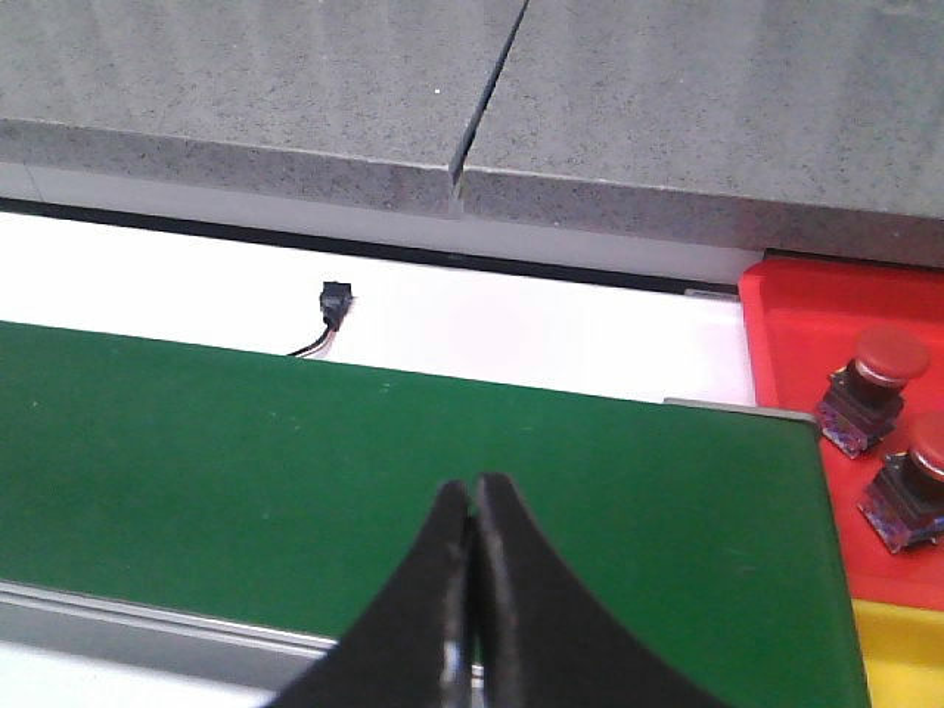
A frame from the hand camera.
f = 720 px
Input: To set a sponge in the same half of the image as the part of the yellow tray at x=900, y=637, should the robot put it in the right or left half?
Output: right
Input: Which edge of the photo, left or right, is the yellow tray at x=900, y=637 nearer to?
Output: right
